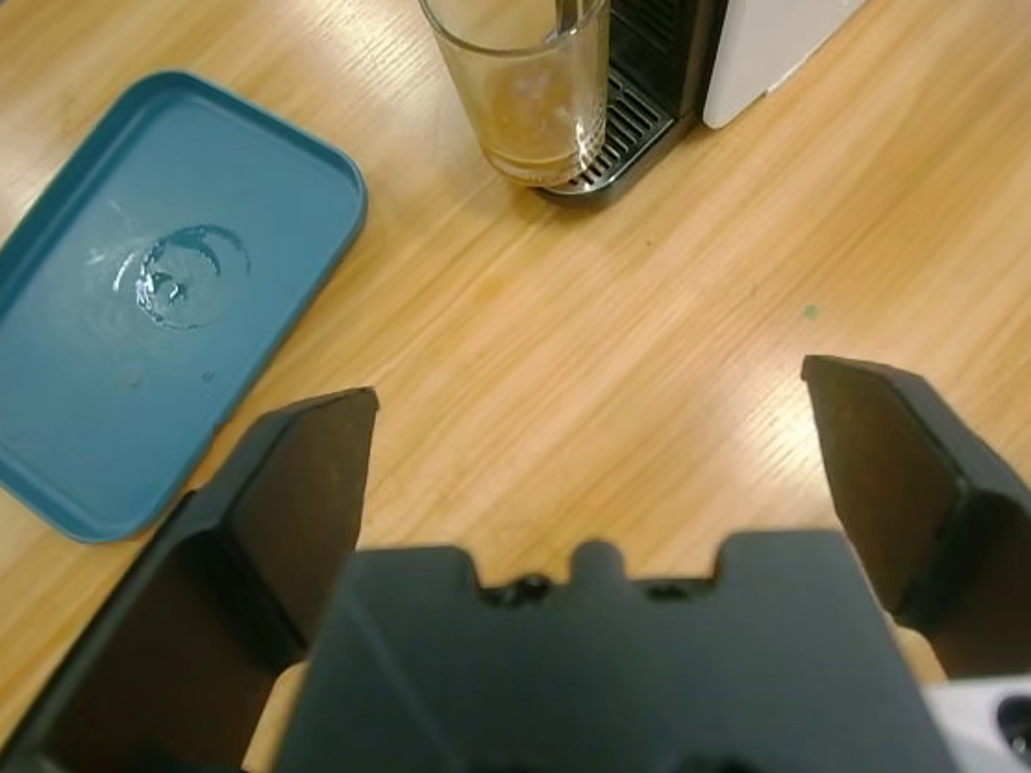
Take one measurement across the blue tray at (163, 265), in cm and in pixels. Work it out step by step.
Actual size ~ 24.2 cm
Opposite edges: (6, 487), (268, 114)
Size in the image = sqrt((268 - 6)**2 + (487 - 114)**2) = 456 px
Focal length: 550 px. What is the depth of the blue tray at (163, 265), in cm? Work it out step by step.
Depth = focal length * actual size / size in the image = 550 * 24.2 / 456 = 29.2 cm
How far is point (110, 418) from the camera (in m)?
0.285
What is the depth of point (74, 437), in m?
0.283
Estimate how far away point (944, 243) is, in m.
0.291
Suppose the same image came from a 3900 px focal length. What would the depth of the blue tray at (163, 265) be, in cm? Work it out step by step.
Depth = focal length * actual size / size in the image = 3900 * 24.2 / 456 = 207.0 cm
